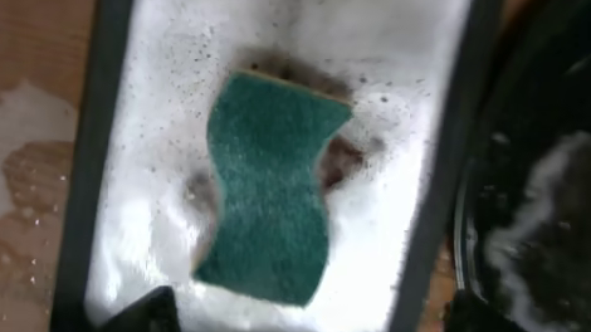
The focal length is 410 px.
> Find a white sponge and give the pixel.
not in this picture
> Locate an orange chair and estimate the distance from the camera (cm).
not in this picture
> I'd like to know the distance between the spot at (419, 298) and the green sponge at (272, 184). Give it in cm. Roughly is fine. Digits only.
11
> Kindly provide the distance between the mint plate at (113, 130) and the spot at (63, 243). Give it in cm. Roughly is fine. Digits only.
not in frame
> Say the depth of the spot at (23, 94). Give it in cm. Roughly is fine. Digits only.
23
